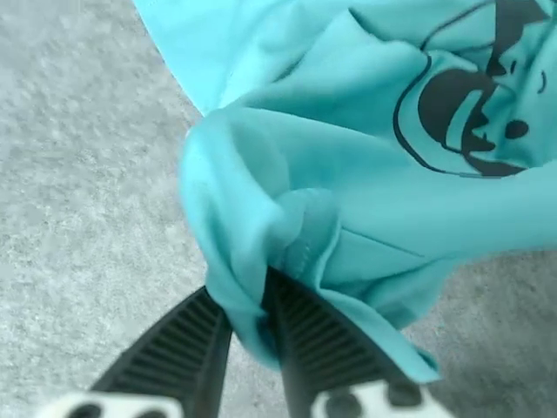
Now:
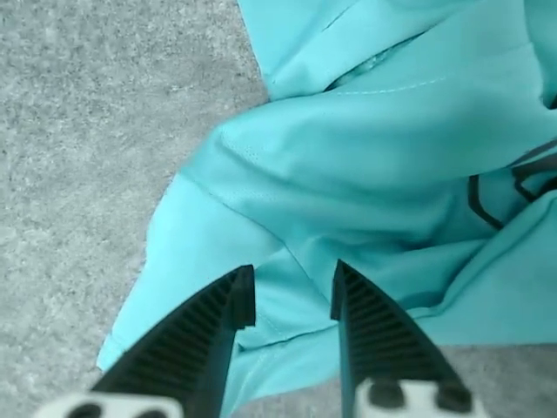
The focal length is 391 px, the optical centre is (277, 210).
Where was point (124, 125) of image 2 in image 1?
[120, 181]
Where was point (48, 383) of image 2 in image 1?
hidden
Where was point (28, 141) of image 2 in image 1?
[60, 211]
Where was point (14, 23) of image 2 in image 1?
[27, 132]
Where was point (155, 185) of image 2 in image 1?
[154, 216]
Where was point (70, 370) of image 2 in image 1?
hidden
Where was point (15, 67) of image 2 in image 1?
[37, 162]
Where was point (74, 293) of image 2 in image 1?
[120, 308]
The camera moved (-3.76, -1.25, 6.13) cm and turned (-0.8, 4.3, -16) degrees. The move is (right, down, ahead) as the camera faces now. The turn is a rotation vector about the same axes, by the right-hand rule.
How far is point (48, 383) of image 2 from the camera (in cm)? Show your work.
Same point in image 1: hidden, so can't triangulate
Depth by eye: about 19.8 cm
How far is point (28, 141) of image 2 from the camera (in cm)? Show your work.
Same point in image 1: (60, 211)
Lens distortion: small
Without the rotation = (60, 211) rotated by (0.8, -4.3, 16) degrees = (29, 139)
Disparity in y = 139 - 141 = -2 px, too small to triangulate
Depth by eye: about 18.7 cm
